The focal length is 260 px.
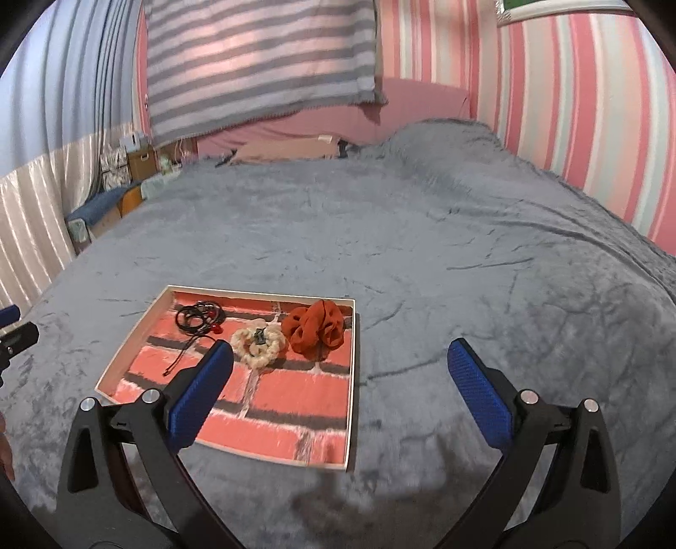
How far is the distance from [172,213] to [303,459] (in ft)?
2.867

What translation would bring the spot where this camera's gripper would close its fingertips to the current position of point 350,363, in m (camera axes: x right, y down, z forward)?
(0.015, 0.084, 0.191)

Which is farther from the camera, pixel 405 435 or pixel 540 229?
pixel 540 229

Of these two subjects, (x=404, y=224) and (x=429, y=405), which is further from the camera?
(x=404, y=224)

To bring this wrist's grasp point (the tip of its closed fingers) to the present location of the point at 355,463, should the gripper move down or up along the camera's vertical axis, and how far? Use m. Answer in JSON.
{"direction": "down", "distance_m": 0.159}

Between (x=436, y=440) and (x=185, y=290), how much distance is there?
432 mm

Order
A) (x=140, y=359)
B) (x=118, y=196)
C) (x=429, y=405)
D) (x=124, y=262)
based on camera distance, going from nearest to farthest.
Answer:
(x=429, y=405)
(x=140, y=359)
(x=124, y=262)
(x=118, y=196)

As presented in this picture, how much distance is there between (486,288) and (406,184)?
0.655 m

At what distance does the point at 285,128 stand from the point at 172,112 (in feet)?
2.978

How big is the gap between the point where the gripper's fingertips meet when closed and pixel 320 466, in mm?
150

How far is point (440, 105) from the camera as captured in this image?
146.3 cm

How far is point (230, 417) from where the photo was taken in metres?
0.247

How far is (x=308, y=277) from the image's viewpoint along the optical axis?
474 mm

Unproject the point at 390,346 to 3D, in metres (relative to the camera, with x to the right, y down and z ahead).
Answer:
(0.072, 0.106, 0.342)

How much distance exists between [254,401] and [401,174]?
1.065 meters

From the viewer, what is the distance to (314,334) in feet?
0.972

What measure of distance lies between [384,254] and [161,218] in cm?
75.3

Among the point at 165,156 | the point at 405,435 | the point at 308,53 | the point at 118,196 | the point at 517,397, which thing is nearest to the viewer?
the point at 517,397

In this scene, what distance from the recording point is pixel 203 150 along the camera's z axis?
5.217 feet

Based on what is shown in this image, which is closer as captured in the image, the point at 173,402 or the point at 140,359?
the point at 173,402

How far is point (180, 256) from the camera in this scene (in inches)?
21.25

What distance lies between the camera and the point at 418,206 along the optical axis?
0.749m

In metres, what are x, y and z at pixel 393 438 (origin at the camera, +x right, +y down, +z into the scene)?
(0.059, 0.179, 0.231)

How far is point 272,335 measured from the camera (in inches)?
12.74

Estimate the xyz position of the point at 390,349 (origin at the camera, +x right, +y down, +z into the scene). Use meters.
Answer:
(0.071, 0.109, 0.336)

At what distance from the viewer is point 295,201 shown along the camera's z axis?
79.7cm

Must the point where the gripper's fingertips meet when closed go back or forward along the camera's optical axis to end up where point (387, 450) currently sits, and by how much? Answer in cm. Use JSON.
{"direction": "forward", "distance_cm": 9.0}
